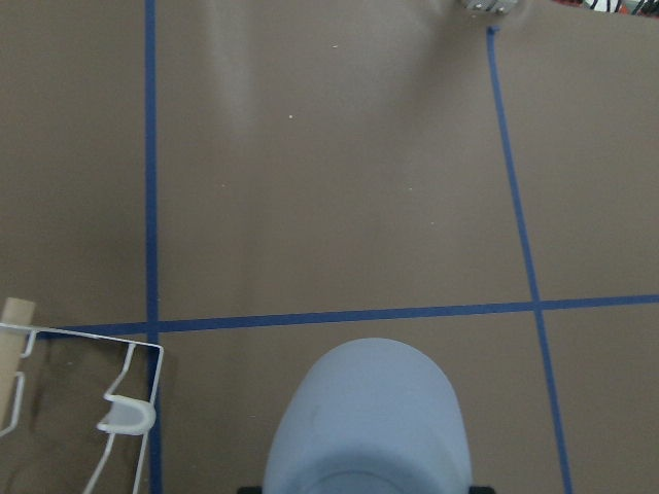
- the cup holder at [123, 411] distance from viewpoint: 16.0 inches
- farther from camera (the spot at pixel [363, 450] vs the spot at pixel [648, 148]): the spot at pixel [648, 148]
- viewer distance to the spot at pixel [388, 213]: 20.1 inches
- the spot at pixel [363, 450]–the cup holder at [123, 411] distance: 13.5 inches
